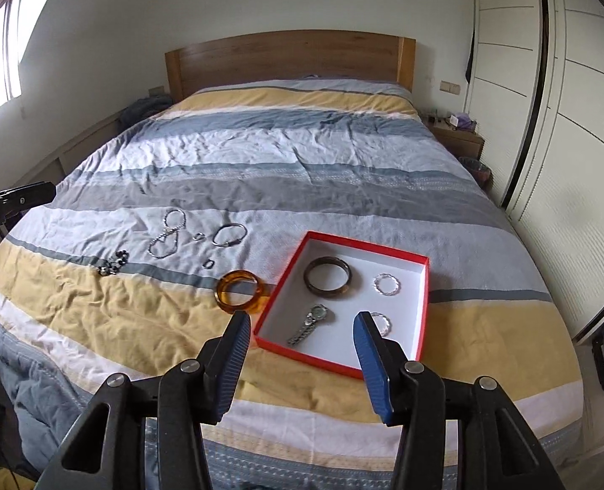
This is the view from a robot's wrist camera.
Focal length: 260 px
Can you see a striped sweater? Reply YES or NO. NO
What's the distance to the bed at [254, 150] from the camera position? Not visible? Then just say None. 81 centimeters
